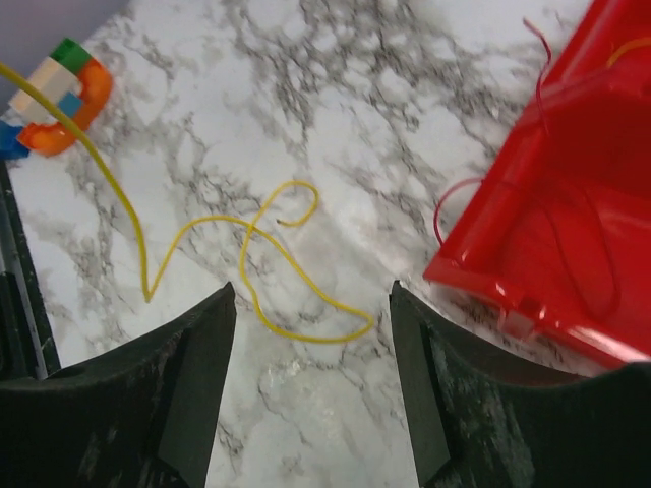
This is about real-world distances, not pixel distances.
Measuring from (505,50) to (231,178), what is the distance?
9.41 inches

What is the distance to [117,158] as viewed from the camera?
40.7 cm

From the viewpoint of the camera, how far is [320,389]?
0.26m

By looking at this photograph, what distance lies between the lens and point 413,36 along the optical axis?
0.33 metres

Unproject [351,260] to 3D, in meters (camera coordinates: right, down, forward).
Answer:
(0.016, 0.010, 0.282)

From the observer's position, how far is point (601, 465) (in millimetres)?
40

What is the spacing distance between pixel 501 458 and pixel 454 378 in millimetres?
17

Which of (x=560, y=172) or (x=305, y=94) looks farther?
(x=305, y=94)

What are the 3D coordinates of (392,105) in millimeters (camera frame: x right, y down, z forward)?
(50, -111, 315)

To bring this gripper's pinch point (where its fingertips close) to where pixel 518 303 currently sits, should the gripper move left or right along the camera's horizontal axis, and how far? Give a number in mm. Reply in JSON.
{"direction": "right", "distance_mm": 85}

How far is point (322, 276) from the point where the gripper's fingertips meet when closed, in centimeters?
13.6

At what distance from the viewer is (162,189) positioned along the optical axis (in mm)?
369

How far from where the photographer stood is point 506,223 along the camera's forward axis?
0.729 ft

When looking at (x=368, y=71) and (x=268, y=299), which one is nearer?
(x=268, y=299)

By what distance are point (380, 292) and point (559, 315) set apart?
12.3 centimetres

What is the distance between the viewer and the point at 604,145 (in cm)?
21.0

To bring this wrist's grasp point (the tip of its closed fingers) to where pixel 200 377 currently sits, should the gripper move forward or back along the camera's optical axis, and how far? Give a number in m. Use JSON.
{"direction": "back", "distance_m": 0.040}

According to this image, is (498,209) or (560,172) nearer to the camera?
(498,209)

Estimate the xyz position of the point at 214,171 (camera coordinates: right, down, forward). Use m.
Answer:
(-0.102, -0.067, 0.355)

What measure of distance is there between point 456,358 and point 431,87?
0.28 metres

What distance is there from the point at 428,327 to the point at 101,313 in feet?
1.09

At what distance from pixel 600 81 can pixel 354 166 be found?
16.3 cm

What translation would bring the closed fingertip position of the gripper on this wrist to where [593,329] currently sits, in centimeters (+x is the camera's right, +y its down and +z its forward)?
(11.0, 1.3, 0.6)

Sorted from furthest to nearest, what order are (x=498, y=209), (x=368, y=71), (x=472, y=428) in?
1. (x=368, y=71)
2. (x=498, y=209)
3. (x=472, y=428)

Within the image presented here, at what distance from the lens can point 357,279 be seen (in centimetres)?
27.6

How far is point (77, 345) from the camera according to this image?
0.34 m

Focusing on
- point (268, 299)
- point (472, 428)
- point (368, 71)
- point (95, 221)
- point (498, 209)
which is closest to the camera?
point (472, 428)
